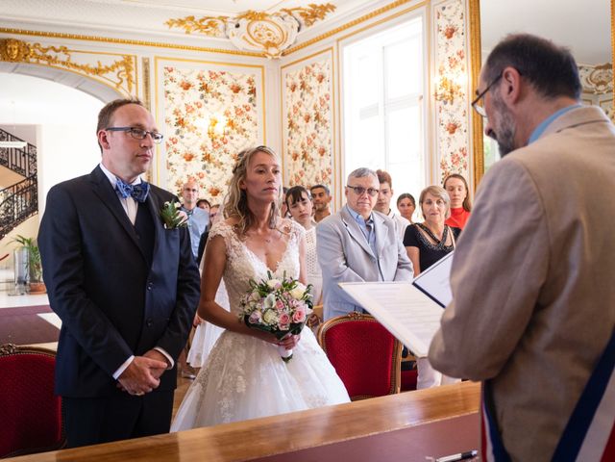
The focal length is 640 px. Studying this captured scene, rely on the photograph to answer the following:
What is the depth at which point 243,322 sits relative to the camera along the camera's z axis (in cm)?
256

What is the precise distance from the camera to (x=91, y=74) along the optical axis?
27.2 feet

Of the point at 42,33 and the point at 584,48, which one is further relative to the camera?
the point at 42,33

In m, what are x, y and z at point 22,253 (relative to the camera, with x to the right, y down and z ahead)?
(-5.66, 0.45, 12.71)

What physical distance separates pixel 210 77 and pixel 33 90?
5.98 metres

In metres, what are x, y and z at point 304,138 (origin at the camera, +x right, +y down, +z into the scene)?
(-0.05, -1.30, 8.96)

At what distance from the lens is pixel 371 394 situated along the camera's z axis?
2.72 meters

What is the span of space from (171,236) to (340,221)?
1.73m

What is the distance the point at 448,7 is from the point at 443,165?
158cm

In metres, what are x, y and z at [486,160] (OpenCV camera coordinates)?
(1.72, -0.68, 6.13)

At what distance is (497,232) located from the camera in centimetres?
101

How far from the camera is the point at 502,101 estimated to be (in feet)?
3.83

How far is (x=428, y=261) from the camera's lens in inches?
165

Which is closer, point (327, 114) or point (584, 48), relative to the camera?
point (584, 48)

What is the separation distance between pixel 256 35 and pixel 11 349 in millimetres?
6990

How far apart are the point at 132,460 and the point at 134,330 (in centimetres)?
65

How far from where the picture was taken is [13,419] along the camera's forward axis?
1.93 m

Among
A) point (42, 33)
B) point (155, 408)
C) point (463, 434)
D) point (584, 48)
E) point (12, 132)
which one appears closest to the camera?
point (463, 434)

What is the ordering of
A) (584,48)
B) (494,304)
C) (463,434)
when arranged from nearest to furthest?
(494,304), (463,434), (584,48)

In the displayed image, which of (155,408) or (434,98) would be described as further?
(434,98)

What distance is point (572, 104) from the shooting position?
1.14 metres

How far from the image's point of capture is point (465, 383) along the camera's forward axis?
2.17 metres

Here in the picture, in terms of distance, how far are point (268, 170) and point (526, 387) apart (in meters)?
1.87
